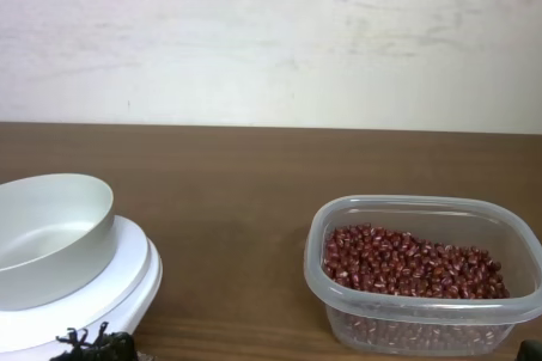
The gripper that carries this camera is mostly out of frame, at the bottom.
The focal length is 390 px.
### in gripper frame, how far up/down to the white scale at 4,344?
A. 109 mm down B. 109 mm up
A

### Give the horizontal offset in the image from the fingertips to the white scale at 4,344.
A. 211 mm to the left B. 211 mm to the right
A

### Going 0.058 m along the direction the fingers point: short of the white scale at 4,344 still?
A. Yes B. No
A

